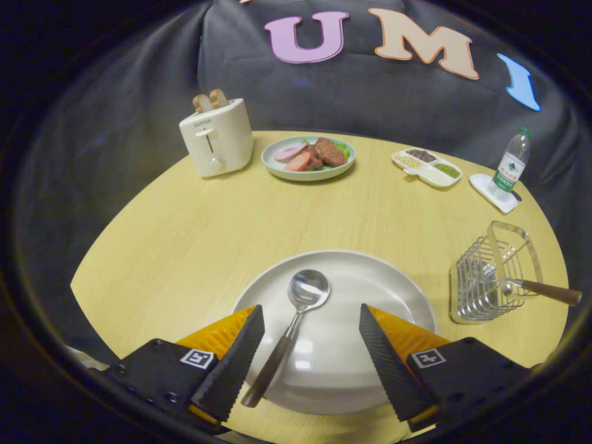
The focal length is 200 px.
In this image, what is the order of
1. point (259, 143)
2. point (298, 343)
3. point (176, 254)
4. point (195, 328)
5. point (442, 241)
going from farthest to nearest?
point (259, 143), point (176, 254), point (442, 241), point (195, 328), point (298, 343)

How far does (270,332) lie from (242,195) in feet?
0.980

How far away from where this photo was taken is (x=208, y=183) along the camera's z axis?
1.501 ft

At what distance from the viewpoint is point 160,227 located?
357 millimetres

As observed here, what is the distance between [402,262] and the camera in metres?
0.244

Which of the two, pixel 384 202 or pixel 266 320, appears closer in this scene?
pixel 266 320

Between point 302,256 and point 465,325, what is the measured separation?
0.238 m

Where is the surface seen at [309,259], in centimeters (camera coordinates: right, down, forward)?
(1.6, 5.2, 23.9)

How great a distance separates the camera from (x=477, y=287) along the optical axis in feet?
0.430

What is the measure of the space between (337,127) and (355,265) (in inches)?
24.65

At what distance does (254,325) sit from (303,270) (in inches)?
4.67

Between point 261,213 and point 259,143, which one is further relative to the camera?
point 259,143

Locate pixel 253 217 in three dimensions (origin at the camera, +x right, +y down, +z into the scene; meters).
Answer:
(-0.074, -0.008, 0.344)

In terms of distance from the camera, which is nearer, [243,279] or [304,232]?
[243,279]

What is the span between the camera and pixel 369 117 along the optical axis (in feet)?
1.872

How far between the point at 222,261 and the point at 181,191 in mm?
296

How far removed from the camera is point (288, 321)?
196 mm

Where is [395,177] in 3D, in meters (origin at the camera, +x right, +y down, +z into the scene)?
(0.211, -0.112, 0.388)

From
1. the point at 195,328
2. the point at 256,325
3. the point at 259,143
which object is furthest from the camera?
the point at 259,143

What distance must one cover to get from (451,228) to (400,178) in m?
0.172

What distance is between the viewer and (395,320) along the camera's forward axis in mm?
104

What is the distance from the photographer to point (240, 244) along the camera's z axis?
0.989ft

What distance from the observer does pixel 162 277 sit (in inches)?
10.39
